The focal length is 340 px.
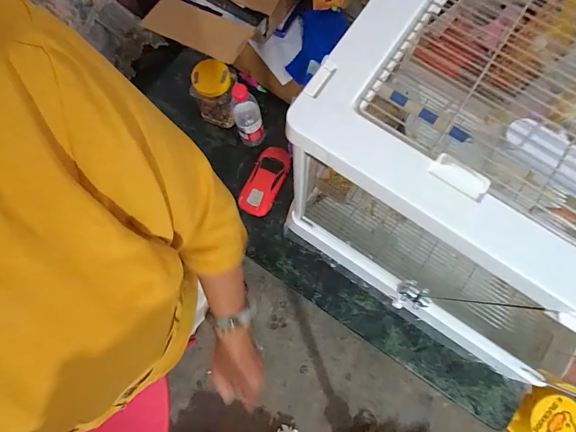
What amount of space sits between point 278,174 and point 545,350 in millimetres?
707

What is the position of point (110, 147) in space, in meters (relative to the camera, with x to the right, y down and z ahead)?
(-0.111, -0.043, 0.215)

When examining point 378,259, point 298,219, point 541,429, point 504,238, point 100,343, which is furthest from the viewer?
point 541,429

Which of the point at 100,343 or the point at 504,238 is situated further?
the point at 504,238

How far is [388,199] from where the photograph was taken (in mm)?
313

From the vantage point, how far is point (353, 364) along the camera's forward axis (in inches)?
47.93

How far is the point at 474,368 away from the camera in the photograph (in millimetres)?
781

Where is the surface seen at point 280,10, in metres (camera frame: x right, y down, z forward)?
(-0.017, -0.489, 0.813)

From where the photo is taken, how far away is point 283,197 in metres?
0.861

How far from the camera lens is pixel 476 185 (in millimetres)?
294

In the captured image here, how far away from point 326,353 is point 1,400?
44.11 inches

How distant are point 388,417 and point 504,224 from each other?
1123 millimetres

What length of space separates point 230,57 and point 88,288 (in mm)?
642

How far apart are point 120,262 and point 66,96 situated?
0.121 m

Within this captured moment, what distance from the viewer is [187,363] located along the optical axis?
1219 millimetres

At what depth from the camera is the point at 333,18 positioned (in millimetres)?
800

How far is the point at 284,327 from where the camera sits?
1.244m

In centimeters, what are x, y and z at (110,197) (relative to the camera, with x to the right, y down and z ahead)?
(-12.5, -1.3, 24.2)

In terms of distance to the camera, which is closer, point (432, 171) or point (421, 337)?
point (432, 171)

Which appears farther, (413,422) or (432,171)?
(413,422)

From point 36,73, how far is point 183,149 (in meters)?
0.143

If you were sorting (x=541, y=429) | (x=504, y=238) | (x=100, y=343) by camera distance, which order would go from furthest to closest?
(x=541, y=429) → (x=504, y=238) → (x=100, y=343)

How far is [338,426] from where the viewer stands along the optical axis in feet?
3.800
